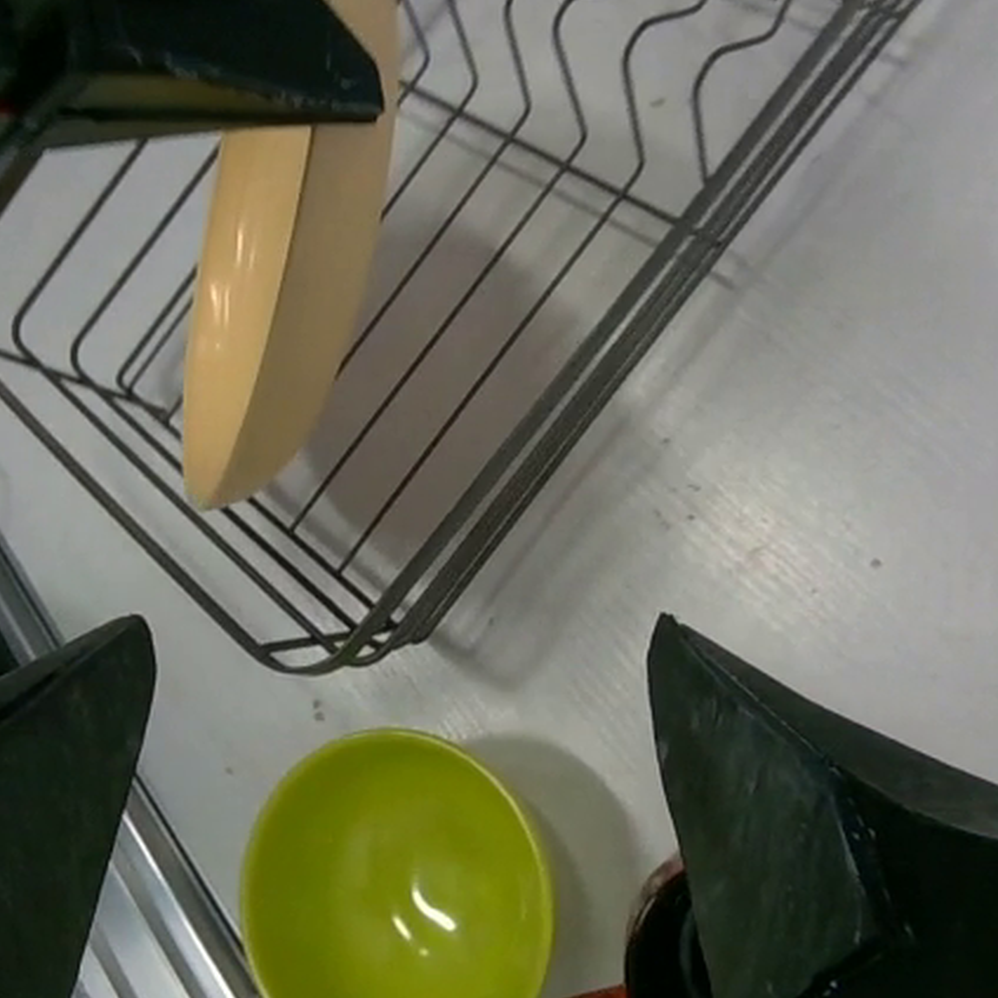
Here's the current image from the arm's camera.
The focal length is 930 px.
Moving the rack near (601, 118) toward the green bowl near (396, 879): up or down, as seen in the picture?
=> down
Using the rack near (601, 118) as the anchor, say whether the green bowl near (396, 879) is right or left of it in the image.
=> left
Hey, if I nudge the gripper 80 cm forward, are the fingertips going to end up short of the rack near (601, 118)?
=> No.
